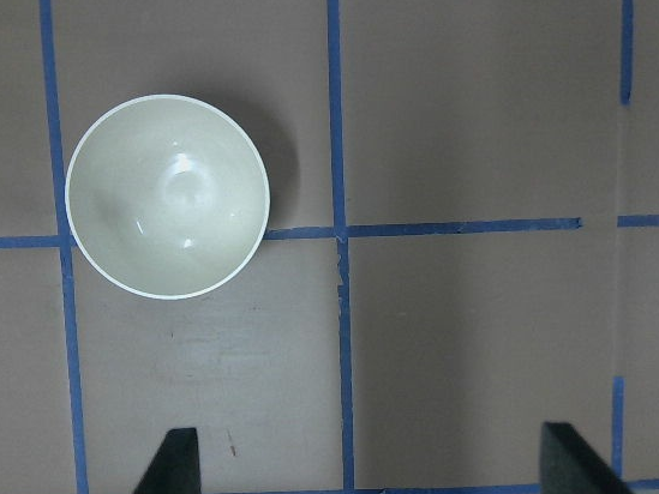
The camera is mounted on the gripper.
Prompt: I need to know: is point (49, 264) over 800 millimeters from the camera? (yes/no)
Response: no

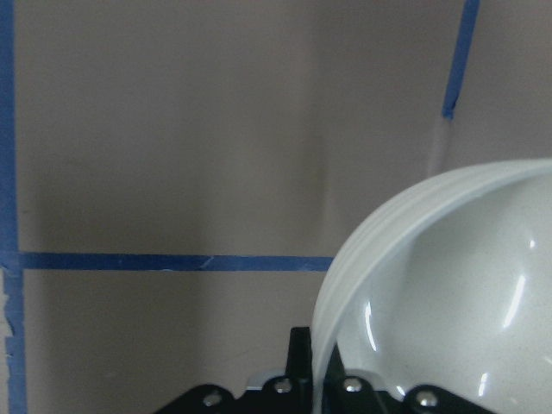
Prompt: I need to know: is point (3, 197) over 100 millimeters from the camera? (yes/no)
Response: yes

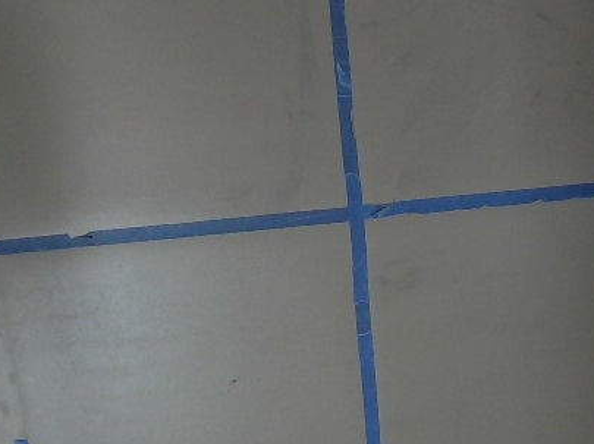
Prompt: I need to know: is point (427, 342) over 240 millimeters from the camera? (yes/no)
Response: yes

